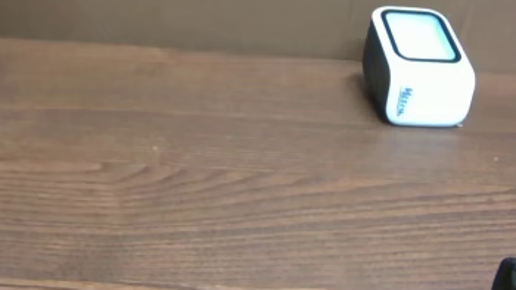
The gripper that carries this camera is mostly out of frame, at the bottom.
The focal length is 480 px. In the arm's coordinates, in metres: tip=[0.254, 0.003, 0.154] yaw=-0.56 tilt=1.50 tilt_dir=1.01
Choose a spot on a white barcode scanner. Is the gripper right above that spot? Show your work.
White barcode scanner: at (419, 69)
Going straight down, the gripper lands: below the picture
Error right in the picture ≈ 0.195 m
Error up in the picture ≈ 0.362 m
Picture right, in the arm's axes = (cos(yaw), sin(yaw)) = (cos(-0.56), sin(-0.56)) = (0.847, -0.531)
Picture up, in the arm's axes = (-sin(yaw), cos(yaw)) = (0.531, 0.847)
Move = error right × picture right + error up × picture up = 0.195 × (0.847, -0.531) + 0.362 × (0.531, 0.847) = (0.357, 0.203) m
New position = tip + move = (0.254, 0.003) + (0.357, 0.203) = (0.611, 0.206) m
Distance to move = √(0.357² + 0.203²) = 0.411 m
Lined up (within 0.02 m)? 0.411 ≥ 0.02, so no
